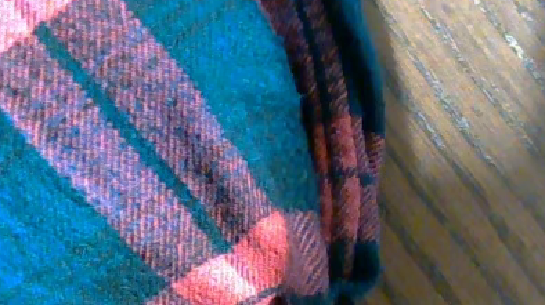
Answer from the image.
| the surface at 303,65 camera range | 10.3 cm |
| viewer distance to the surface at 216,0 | 11.1 cm |
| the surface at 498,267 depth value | 9.4 cm |
